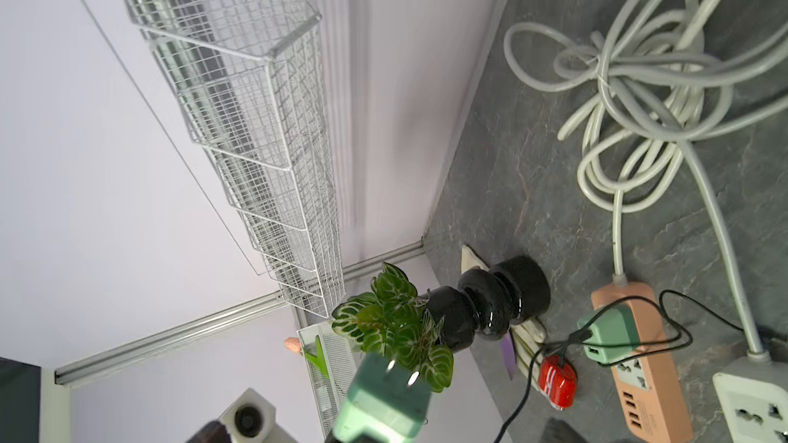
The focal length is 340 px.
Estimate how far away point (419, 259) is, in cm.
97.7
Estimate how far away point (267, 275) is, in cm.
80.9
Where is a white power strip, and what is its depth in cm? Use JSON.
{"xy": [772, 397], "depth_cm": 24.8}
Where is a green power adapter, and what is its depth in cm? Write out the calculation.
Position in the image: (612, 329)
Endpoints: (601, 315), (619, 359)
Size in the image = sqrt((619 - 601)^2 + (359 - 315)^2) = 48 px
Real size ≈ 4.3 cm
Depth = focal length * real size / size in the image = 340 * 4.3 / 48 = 30.5 cm
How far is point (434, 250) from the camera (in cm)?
88.3
